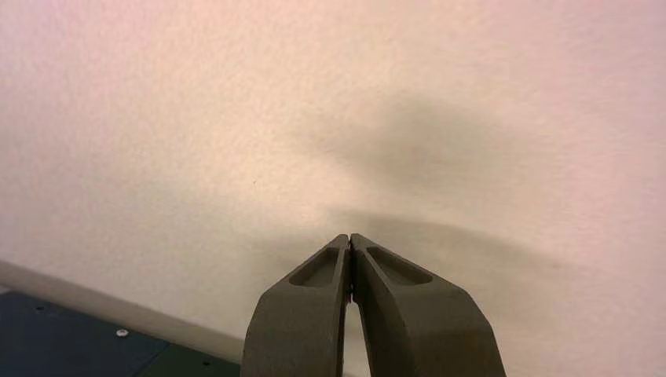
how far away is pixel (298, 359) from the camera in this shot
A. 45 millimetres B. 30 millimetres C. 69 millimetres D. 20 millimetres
C

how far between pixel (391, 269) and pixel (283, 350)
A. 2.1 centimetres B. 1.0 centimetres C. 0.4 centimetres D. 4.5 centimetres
D

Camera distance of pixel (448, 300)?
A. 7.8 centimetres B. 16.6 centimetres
A

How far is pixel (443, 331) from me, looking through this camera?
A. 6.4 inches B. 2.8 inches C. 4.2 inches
B

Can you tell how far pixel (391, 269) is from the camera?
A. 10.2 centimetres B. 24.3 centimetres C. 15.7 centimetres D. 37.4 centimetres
A

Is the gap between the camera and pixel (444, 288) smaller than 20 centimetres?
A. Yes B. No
A

